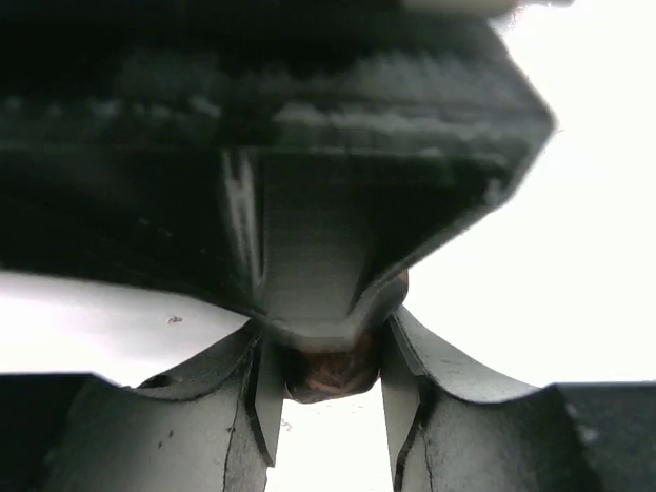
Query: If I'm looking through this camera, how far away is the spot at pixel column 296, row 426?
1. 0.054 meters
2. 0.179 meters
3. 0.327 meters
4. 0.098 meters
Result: 2
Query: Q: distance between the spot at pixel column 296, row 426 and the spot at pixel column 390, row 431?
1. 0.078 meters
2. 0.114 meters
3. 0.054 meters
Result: 1
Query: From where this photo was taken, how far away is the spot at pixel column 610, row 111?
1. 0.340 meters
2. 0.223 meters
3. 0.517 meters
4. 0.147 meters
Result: 4
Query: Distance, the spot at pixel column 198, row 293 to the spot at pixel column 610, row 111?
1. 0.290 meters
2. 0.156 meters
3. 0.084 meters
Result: 2
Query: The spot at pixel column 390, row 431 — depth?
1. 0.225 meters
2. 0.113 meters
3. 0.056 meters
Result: 2
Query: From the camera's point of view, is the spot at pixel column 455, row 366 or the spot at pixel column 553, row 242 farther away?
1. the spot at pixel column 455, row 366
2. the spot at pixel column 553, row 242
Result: 2
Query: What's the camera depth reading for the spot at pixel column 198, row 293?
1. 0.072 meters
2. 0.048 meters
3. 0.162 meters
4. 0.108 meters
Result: 1
